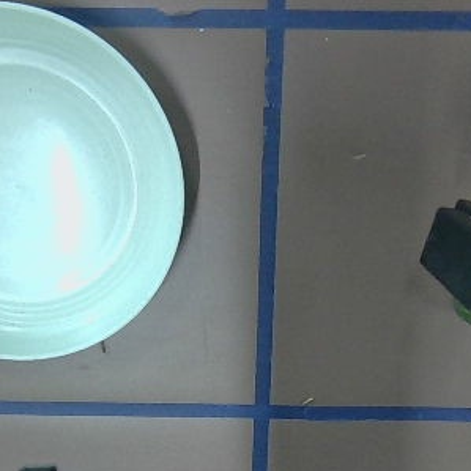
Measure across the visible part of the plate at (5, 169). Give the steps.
Physical size ≈ 19.5 cm
Opposite edges: (6, 3), (6, 358)
Apparent size = 358 - 3 = 355 px
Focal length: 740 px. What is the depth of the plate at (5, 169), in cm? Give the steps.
Depth = focal length * physical size / apparent size = 740 * 19.5 / 355 = 40.6 cm
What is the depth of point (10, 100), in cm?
40.6
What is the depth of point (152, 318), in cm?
45.3
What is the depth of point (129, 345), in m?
0.459
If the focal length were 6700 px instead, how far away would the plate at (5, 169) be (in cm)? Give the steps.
Depth = focal length * physical size / apparent size = 6700 * 19.5 / 355 = 368.0 cm
